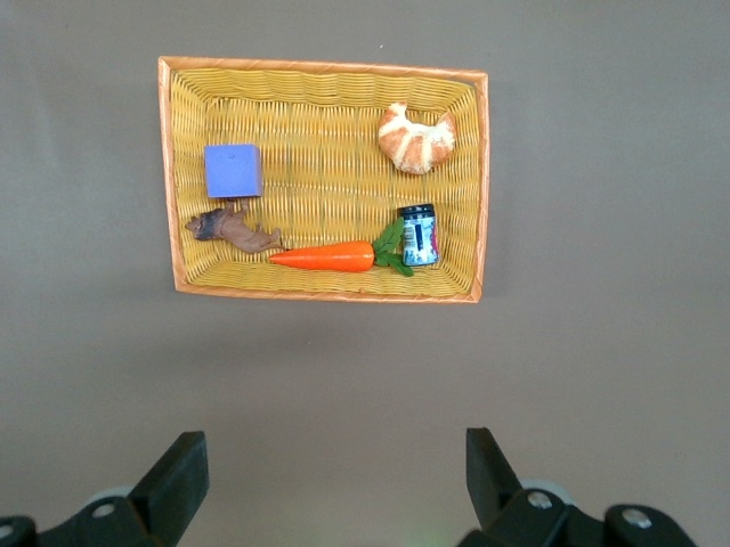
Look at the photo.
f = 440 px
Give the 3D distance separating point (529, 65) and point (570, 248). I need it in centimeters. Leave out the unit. 25.8
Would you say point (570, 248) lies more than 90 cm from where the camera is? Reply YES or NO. NO
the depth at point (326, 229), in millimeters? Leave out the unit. 613
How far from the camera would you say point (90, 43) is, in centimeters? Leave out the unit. 57.0
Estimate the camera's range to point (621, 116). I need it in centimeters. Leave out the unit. 60.0
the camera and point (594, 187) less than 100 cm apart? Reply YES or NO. YES
